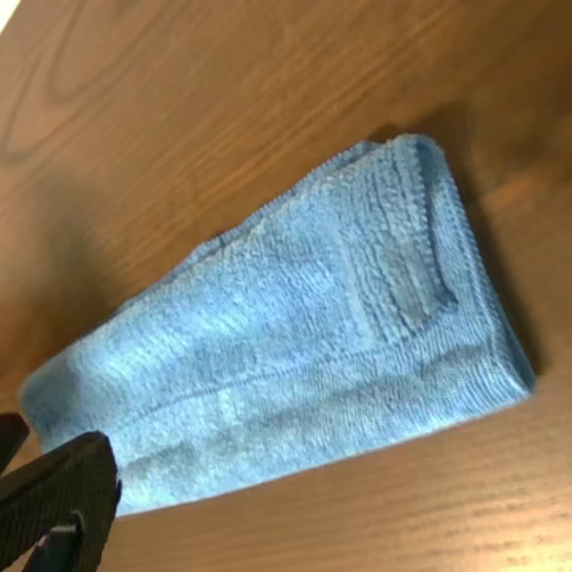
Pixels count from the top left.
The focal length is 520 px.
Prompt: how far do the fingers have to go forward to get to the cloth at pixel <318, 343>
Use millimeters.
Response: 108 mm forward.

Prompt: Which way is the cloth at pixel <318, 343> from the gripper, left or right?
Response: My answer: left.

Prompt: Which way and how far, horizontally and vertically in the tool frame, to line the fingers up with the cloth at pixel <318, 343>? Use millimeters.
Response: Move 16 mm left and 38 mm down.

